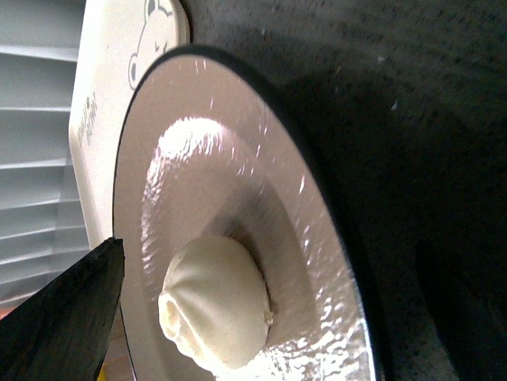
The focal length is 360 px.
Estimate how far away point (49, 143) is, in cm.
69.7
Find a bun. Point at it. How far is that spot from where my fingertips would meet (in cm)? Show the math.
Where the fingertips would meet: at (259, 249), depth: about 10.0 cm
Bun: at (214, 313), depth: about 14.1 cm
Forward = object depth - fingertip depth = 14.1 - 10.0 = 4.1 cm
Right of the fingertips: about -1.4 cm
Down from the fingertips: about 3.5 cm
Straight-line distance = sqrt(forward^2 + right^2 + down^2) = sqrt(4.1^2 + (-1.4)^2 + 3.5^2) = 5.6 cm
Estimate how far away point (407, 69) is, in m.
0.123
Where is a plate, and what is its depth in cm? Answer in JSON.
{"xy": [205, 165], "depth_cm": 18.8}
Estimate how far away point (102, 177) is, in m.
0.481
